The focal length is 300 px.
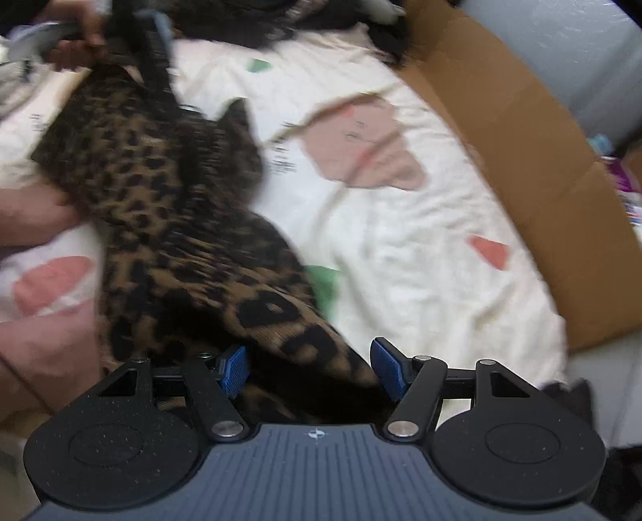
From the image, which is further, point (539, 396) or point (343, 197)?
point (343, 197)

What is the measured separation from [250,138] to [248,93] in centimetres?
12.6

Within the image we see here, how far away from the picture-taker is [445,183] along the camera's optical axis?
16.17 inches

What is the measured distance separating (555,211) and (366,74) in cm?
41.9

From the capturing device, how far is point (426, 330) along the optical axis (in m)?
0.295

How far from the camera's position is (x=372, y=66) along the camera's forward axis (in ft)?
1.651

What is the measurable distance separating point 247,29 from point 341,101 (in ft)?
0.824

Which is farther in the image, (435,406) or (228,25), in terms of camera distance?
(228,25)

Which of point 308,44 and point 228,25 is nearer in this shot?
point 228,25

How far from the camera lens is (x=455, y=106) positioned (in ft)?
1.786

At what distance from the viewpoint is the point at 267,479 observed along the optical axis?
0.042 m

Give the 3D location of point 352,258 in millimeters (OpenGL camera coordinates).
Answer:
(35, 12, -304)

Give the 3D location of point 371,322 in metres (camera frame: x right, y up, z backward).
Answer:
(0.051, -0.049, -0.279)

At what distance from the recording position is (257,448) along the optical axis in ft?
0.162

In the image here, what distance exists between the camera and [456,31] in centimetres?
47.4

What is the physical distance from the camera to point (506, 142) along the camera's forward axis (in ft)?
1.429

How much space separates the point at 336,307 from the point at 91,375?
23.8 centimetres
